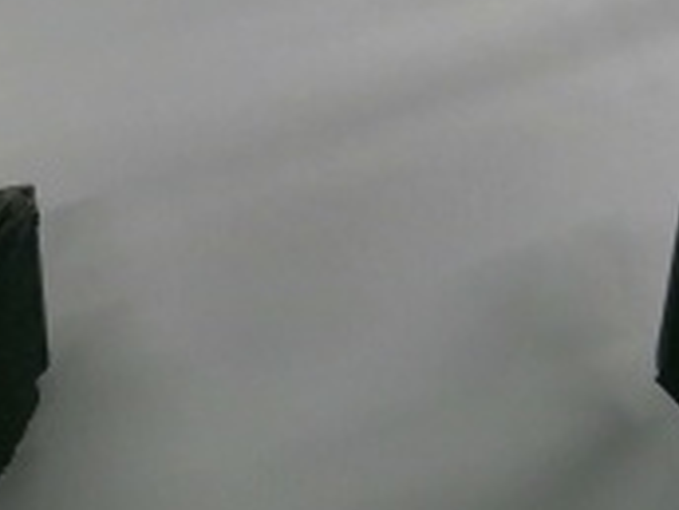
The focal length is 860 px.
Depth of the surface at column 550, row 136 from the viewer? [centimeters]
Approximately 12.8cm.

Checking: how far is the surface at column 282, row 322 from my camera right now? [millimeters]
That's 113mm.

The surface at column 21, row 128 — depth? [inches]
Approximately 4.7in.

